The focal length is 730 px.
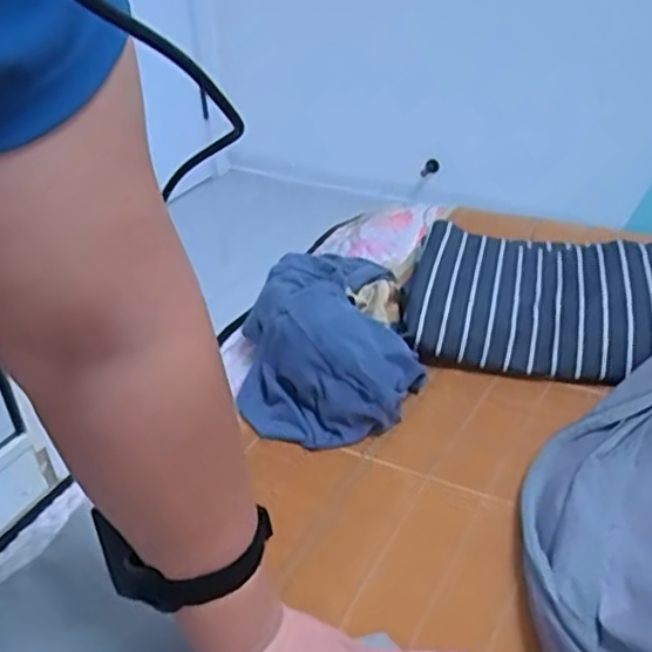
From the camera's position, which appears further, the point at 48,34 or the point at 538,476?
the point at 538,476

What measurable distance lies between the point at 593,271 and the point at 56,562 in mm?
628

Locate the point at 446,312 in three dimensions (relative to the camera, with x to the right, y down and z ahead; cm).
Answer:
(13.4, -1.5, 81.3)

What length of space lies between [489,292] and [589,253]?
14.8 centimetres

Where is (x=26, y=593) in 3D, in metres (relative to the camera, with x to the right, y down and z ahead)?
(-0.228, 0.205, 0.552)

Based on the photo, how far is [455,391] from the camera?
0.758m

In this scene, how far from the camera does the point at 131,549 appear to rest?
0.434m

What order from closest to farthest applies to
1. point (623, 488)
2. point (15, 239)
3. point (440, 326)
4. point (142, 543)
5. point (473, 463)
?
1. point (15, 239)
2. point (142, 543)
3. point (623, 488)
4. point (473, 463)
5. point (440, 326)

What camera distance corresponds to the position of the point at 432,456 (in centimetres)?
68.2

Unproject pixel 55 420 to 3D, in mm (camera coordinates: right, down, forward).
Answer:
(-136, 48, 367)

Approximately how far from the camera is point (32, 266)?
287 millimetres

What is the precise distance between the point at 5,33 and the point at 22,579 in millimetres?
455

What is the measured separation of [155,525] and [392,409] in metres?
0.347

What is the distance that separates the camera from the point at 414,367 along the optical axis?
73.6 cm

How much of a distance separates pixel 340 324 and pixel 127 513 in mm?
360

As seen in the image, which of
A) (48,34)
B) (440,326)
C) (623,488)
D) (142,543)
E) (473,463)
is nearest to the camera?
(48,34)

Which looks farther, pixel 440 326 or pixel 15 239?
pixel 440 326

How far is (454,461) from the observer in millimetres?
680

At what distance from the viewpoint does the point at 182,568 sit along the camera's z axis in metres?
0.406

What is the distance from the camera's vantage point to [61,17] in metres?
0.252

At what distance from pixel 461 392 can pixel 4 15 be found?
0.597 metres

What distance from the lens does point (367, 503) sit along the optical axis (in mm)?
651

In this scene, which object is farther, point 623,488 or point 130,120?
point 623,488
